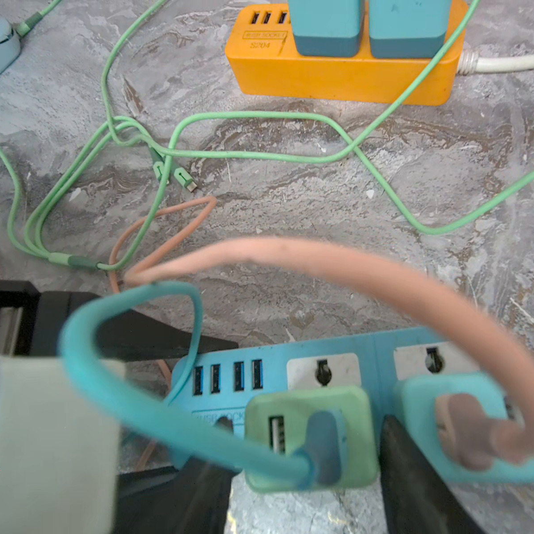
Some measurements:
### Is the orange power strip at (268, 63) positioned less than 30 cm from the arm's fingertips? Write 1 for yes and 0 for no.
1

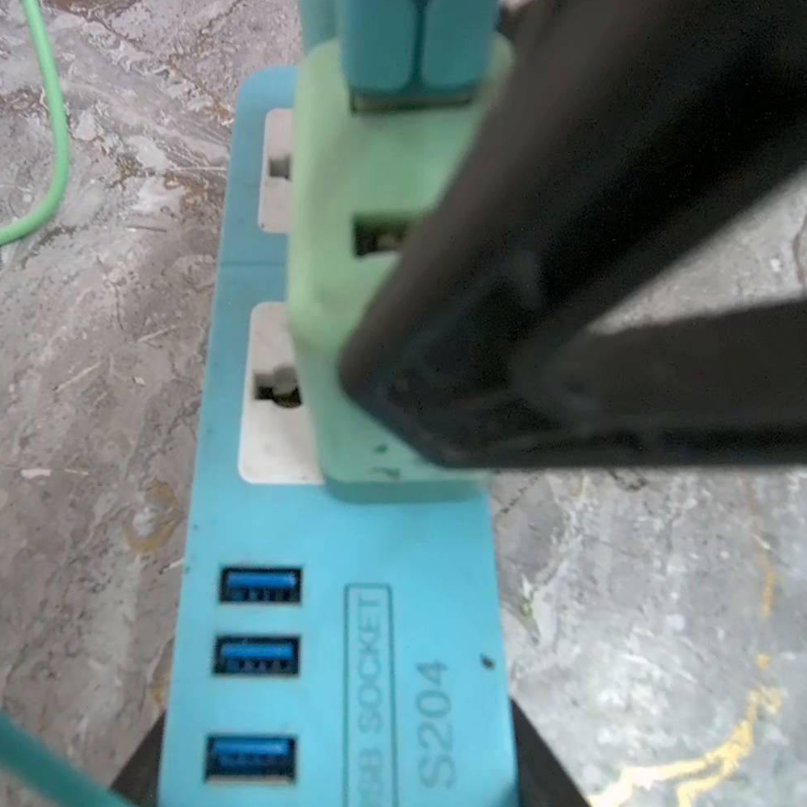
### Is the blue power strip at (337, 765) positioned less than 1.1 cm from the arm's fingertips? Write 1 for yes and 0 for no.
0

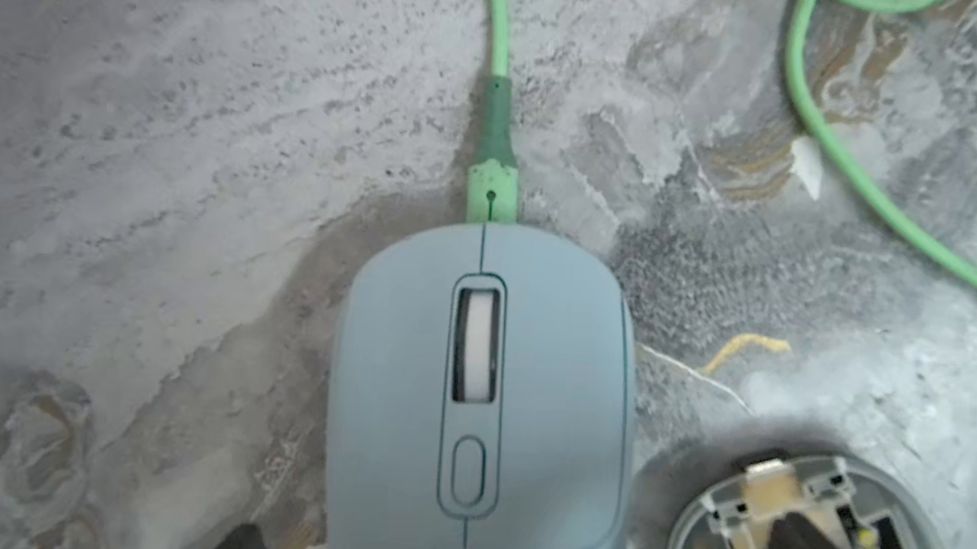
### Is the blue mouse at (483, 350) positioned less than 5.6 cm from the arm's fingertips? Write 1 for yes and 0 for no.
1

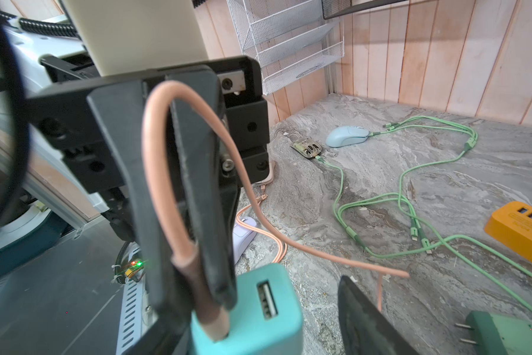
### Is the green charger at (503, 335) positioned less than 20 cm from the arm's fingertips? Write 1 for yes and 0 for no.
0

